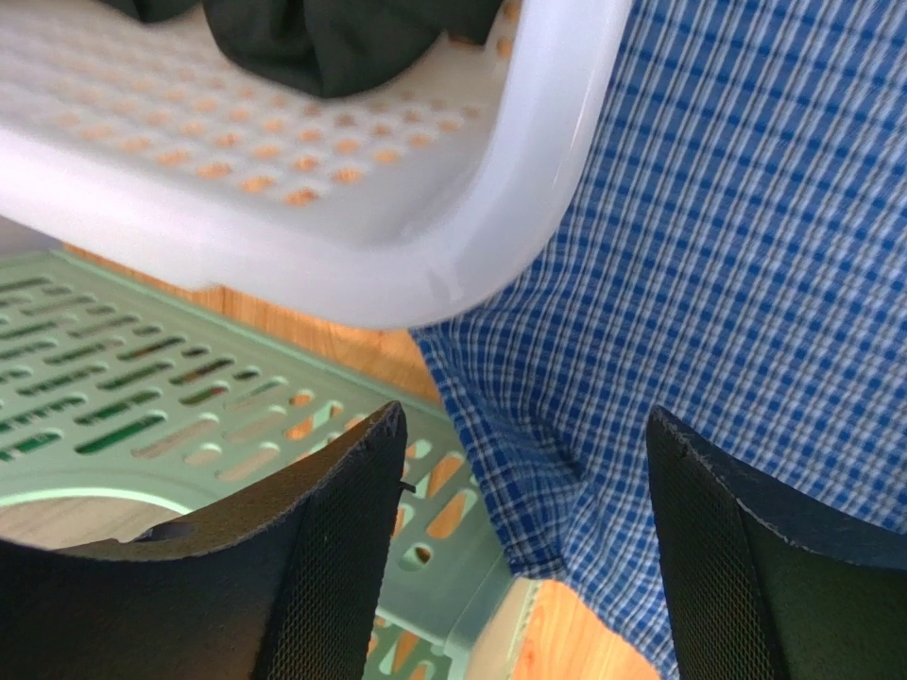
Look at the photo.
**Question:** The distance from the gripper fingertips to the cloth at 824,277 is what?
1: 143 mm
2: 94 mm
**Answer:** 2

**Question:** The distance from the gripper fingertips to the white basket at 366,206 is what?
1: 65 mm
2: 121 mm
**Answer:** 1

